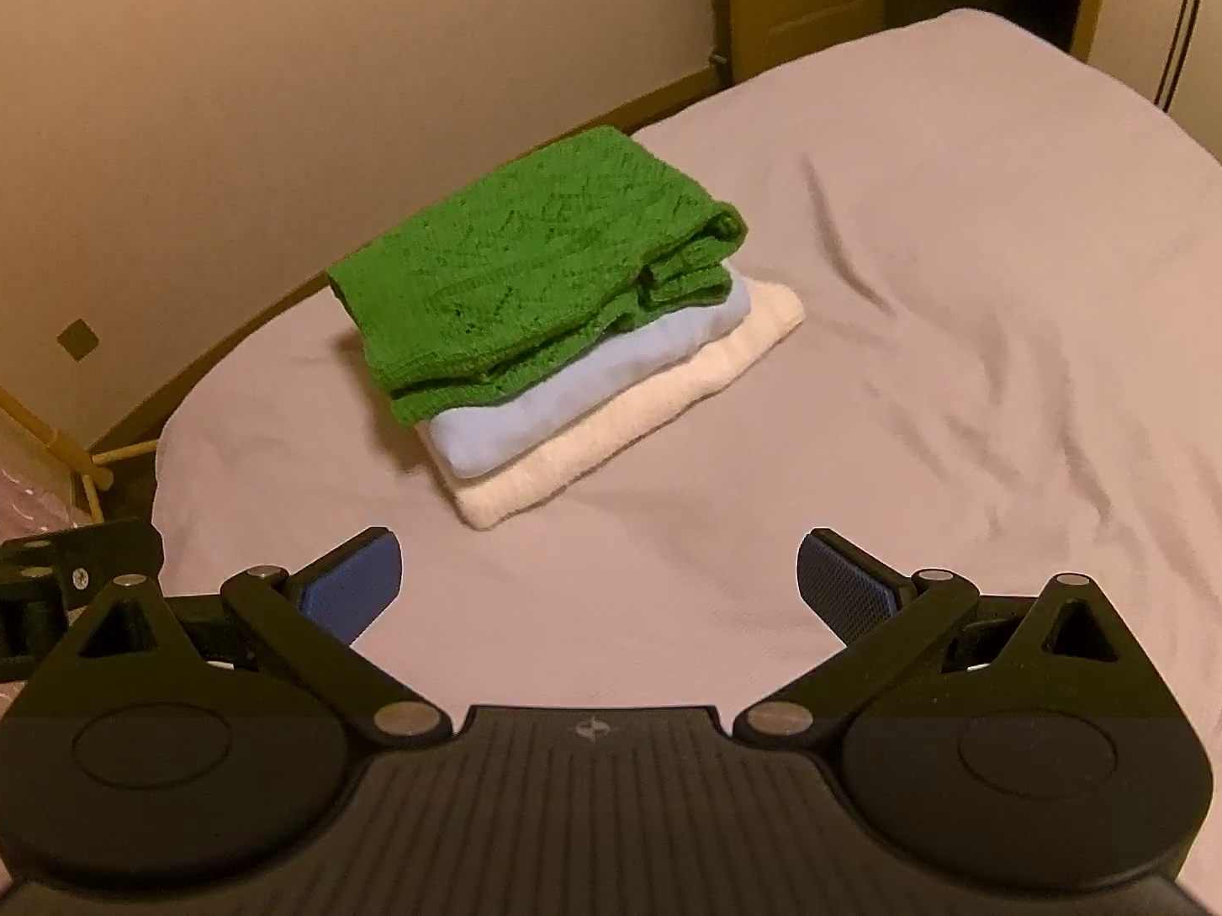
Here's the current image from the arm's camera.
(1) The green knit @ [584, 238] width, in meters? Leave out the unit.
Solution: 0.274
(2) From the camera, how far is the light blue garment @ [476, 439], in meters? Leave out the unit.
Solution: 0.419
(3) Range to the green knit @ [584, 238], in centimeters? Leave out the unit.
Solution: 45.5
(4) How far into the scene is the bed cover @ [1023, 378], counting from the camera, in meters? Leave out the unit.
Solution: 0.440
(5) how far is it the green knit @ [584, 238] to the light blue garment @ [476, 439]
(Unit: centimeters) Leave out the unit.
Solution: 16.5
